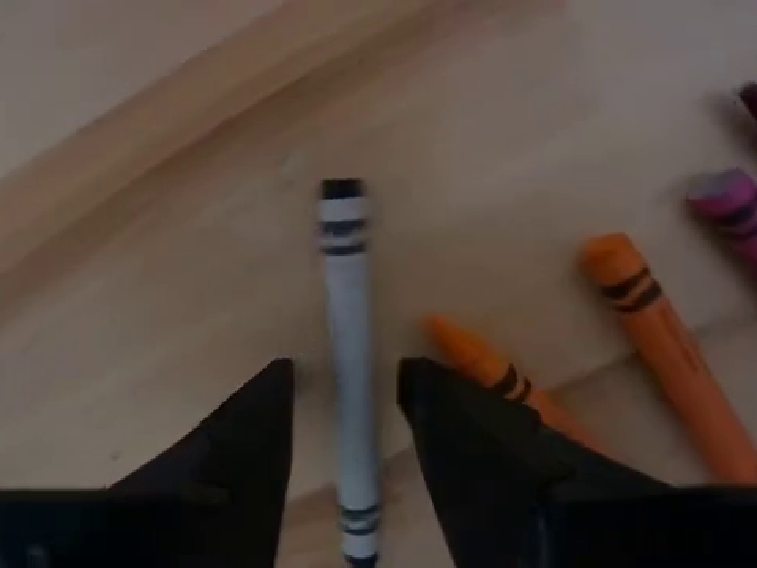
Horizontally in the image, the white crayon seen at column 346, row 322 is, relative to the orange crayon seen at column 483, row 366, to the left.
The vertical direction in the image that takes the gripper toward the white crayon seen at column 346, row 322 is up.
